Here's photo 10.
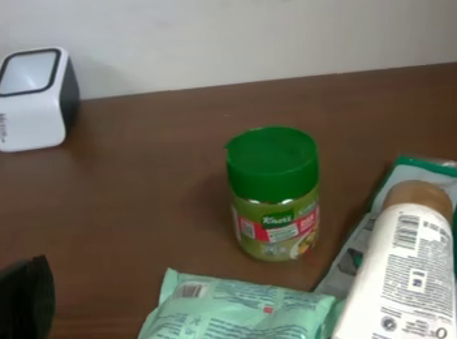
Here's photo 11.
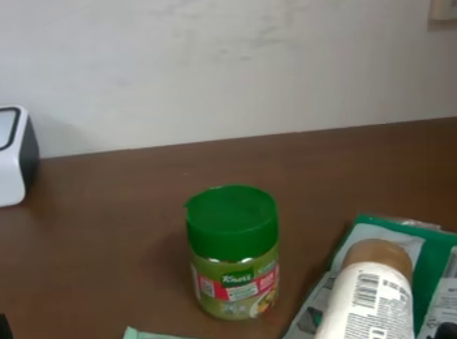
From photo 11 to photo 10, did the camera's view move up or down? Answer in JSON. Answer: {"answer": "down"}
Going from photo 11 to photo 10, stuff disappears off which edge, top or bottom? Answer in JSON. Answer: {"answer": "top"}
